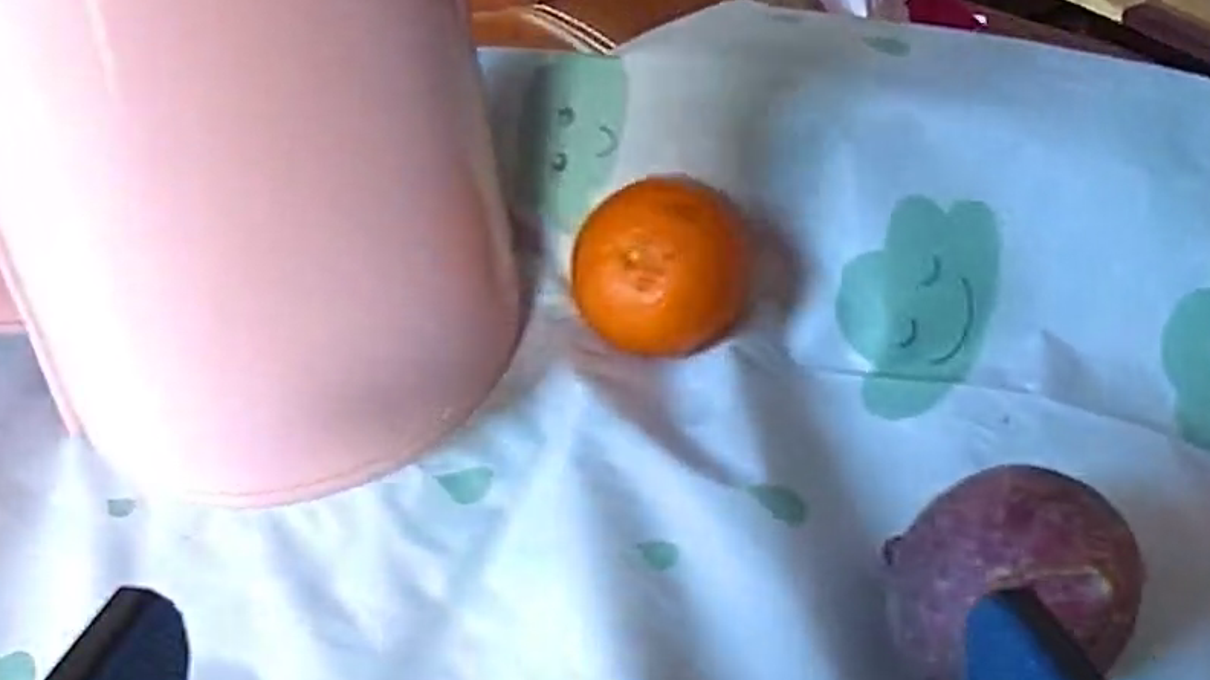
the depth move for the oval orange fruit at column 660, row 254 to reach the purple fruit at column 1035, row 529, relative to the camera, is closer
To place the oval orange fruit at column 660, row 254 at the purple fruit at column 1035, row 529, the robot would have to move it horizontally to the right in the image.
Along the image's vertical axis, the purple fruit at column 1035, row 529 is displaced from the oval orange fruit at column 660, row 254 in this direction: down.
